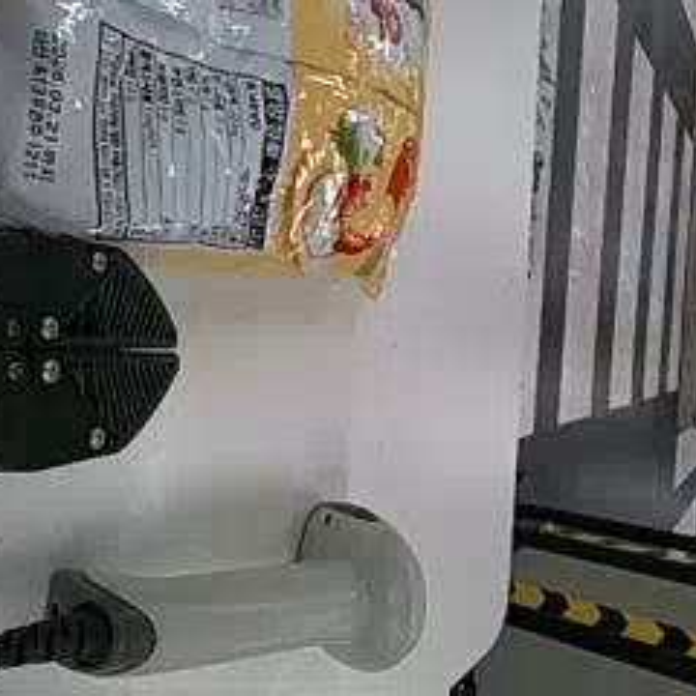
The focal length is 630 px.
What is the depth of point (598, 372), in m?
3.56
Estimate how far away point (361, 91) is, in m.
0.23
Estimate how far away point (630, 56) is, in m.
3.67
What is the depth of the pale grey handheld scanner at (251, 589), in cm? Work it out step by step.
Real size ≈ 14.1 cm
Endpoints: (50, 592), (421, 587)
Size in the image = √((421 − 50)² + (592 − 587)²) = 371 px
Distance = focal length × real size ÷ size in the image = 630 × 14.1 ÷ 371 = 23.9 cm
